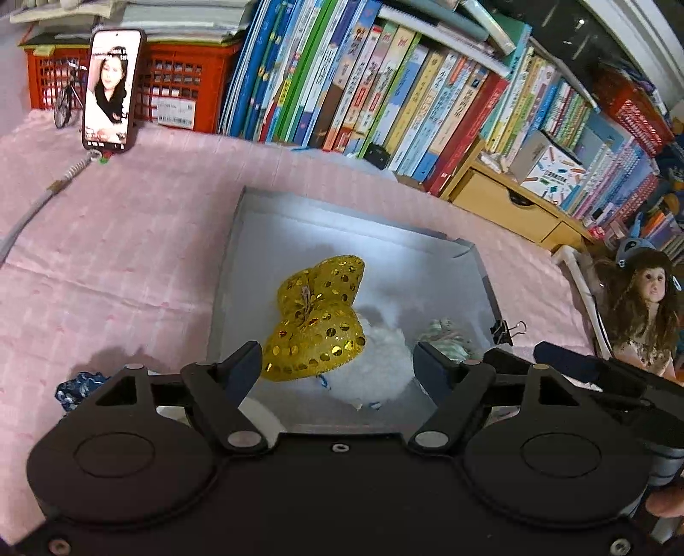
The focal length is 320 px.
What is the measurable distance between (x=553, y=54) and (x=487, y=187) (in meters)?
0.270

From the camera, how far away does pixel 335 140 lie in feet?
1.536

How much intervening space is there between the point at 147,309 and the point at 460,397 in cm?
24.8

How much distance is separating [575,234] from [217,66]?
2.307ft

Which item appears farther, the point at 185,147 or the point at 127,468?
the point at 185,147

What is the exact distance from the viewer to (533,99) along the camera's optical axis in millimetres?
409

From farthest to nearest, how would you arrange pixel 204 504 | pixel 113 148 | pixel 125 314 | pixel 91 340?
pixel 113 148 > pixel 125 314 > pixel 91 340 > pixel 204 504

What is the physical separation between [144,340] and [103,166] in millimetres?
243

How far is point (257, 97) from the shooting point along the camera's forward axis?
14.90 inches

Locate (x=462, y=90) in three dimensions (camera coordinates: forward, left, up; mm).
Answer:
(397, -183, 266)

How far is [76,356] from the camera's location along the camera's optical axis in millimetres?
182

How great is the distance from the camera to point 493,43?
0.325 meters

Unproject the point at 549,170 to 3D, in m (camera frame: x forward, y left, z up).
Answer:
(0.450, -0.366, 0.172)

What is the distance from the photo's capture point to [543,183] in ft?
1.546

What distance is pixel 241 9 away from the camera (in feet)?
0.847

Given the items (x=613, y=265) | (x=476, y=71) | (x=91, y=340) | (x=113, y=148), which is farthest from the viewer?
(x=613, y=265)

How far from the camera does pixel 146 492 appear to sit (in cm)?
3.8

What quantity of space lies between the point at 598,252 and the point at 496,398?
0.638 m

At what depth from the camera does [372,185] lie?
0.455 meters

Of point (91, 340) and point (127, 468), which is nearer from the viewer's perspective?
point (127, 468)

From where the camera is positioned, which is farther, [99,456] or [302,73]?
[302,73]

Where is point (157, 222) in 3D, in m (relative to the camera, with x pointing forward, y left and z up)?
(0.284, 0.185, 0.047)

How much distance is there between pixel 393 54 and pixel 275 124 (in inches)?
7.71
